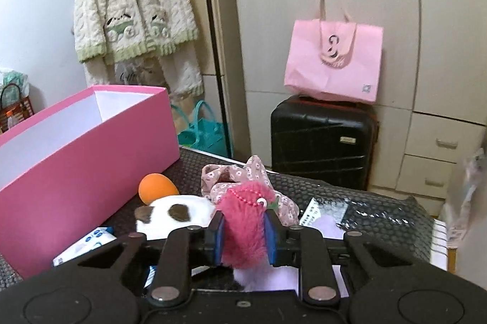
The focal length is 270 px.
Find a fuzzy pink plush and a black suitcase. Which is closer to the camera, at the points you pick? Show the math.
Fuzzy pink plush: pixel (244, 227), depth ~ 13.7 cm
Black suitcase: pixel (321, 141), depth ~ 83.1 cm
Depths: 13.7 < 83.1
Answer: fuzzy pink plush
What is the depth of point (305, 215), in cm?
26.5
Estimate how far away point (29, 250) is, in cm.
19.0
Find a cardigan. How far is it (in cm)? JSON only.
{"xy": [133, 8], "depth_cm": 88.5}
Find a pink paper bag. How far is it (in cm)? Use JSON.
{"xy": [335, 59], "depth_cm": 77.8}
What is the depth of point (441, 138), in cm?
82.1
